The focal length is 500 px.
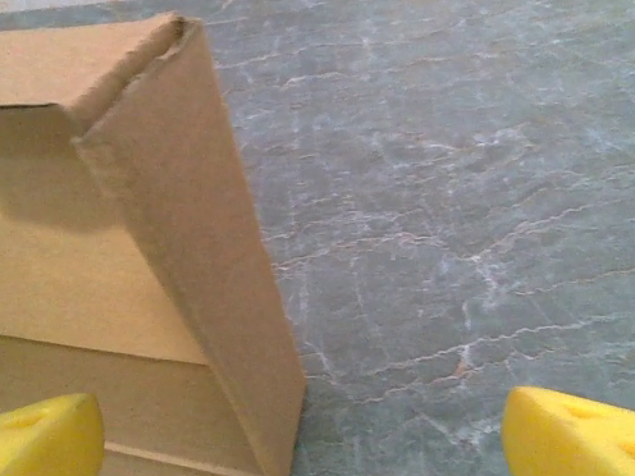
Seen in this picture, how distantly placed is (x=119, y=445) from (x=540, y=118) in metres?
0.256

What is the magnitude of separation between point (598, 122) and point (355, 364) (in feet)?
0.602

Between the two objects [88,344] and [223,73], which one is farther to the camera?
[223,73]

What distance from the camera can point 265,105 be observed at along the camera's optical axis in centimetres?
31.8

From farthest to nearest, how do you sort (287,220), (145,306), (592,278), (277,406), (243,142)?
(243,142)
(287,220)
(592,278)
(145,306)
(277,406)

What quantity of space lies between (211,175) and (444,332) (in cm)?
13.2

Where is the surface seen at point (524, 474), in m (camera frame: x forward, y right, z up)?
(0.089, 0.036, -0.041)

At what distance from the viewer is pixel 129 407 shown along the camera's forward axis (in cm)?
19.5

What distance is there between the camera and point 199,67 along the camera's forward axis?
0.093 meters

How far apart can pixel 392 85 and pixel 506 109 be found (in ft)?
0.231

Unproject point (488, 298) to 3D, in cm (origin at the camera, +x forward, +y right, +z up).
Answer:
(20.6, 6.9, -2.5)

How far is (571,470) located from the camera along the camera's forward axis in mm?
75

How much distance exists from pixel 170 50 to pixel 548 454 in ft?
0.304

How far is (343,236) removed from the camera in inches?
9.41

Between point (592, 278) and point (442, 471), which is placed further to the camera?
point (592, 278)

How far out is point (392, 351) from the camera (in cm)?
19.8

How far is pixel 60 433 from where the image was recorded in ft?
0.258

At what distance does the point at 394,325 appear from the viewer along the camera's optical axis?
205 mm

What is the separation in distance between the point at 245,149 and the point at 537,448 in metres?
0.240

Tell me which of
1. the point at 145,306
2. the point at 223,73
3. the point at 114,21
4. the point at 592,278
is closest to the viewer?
the point at 145,306

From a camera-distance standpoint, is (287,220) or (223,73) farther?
(223,73)

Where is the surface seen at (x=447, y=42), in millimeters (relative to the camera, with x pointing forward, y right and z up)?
(333, 87, 131)

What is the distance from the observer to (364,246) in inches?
9.18
